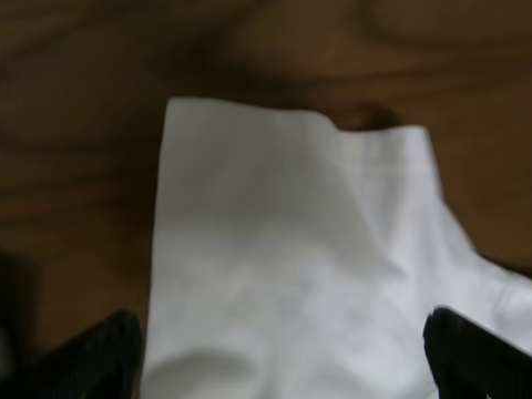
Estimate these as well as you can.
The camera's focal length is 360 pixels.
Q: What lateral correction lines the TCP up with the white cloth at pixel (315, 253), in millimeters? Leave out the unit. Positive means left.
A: -16
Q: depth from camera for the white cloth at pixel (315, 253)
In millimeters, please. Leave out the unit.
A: 173
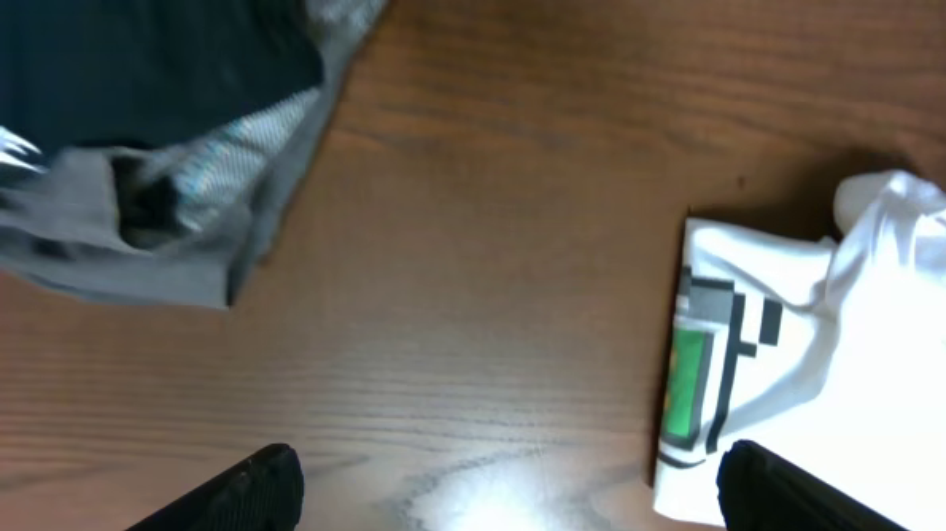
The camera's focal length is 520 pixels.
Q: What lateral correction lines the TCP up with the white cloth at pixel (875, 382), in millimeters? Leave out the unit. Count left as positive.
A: -193
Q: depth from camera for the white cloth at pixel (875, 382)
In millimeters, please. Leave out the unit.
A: 271
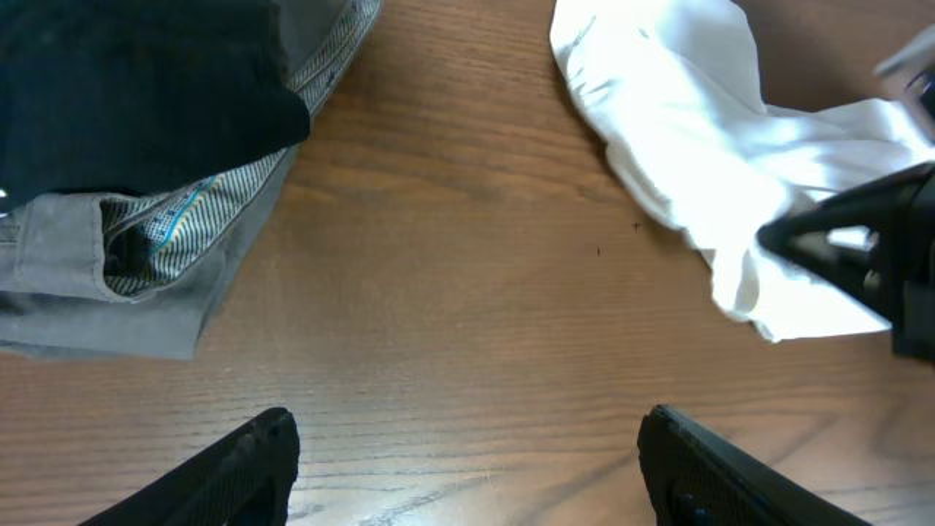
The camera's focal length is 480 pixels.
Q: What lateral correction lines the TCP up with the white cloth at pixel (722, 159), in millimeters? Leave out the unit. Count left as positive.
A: -175
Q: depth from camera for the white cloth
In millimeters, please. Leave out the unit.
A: 328
